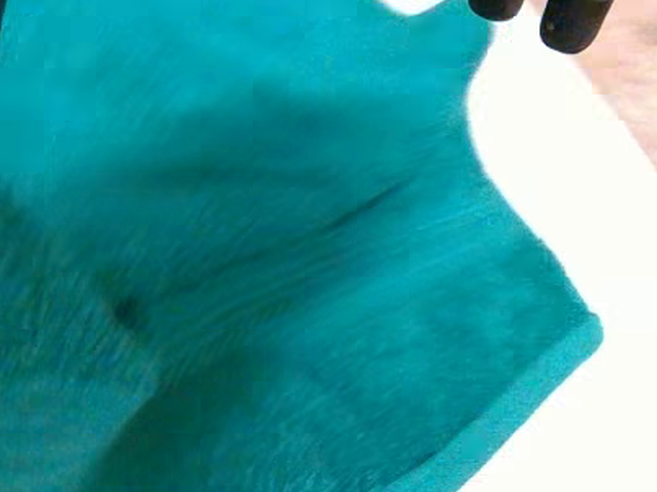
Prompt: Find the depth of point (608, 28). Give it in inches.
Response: ~21.2 inches

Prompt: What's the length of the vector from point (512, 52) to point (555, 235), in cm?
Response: ~17.9 centimetres

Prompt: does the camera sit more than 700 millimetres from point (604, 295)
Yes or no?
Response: no

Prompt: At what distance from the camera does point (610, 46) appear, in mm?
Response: ~543 millimetres

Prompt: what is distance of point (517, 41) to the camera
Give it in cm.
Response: ~51.0 centimetres

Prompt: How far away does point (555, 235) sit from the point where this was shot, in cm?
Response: ~38.1 centimetres

